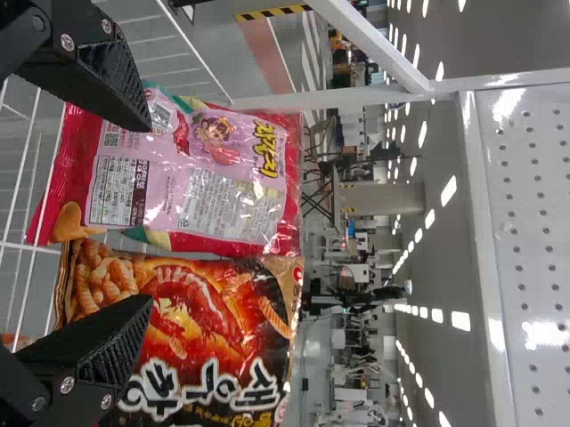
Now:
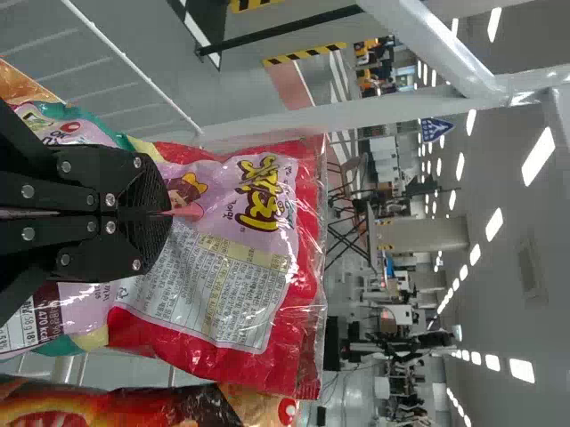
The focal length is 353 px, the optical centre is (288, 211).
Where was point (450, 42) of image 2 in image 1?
[402, 61]
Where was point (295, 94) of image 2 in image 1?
[267, 53]
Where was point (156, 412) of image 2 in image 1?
[227, 268]
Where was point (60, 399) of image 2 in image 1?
[173, 260]
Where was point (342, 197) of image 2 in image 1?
[309, 160]
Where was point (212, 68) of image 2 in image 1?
[186, 21]
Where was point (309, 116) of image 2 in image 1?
[311, 97]
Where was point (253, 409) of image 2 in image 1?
[280, 271]
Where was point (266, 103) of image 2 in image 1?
[239, 61]
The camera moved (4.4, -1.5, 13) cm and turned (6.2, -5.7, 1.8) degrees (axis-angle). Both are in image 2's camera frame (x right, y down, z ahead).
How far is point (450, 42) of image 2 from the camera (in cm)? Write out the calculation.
Match in image 1: (402, 61)
Lens distortion: small
Corrected for the turn = (402, 61) rotated by (-6.2, 5.7, -1.8) degrees = (432, 96)
Disparity in y = 96 − 42 = 54 px
Pixels from centre = 96 − 211 = -115 px
Depth = (focal length × move down − pixels from centre × move ahead) / disparity = (353 × (-1.5) − (-115) × 13) / 54 = (-529.5 − (-1495)) / 54 = 965.5 / 54 = 17.9 cm
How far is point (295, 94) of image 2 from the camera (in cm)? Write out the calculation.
Match in image 1: (267, 53)
Lens distortion: small
Corrected for the turn = (267, 53) rotated by (-6.2, 5.7, -1.8) degrees = (298, 97)
Disparity in x = 298 − 295 = 3 px, too small to triangulate
Depth ≈ 413.7 cm
